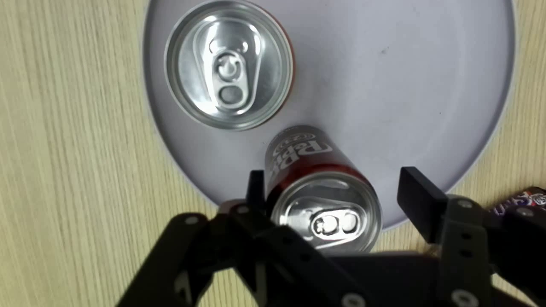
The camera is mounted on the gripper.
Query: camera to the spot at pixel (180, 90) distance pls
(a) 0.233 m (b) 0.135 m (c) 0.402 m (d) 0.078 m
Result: b
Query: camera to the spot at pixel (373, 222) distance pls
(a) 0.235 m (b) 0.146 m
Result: b
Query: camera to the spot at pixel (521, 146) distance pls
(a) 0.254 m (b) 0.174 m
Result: a
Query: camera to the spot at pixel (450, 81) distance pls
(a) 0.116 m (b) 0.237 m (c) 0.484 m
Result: b
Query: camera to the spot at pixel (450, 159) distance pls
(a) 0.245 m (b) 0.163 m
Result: a
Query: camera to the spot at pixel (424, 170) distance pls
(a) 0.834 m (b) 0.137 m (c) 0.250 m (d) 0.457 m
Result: c
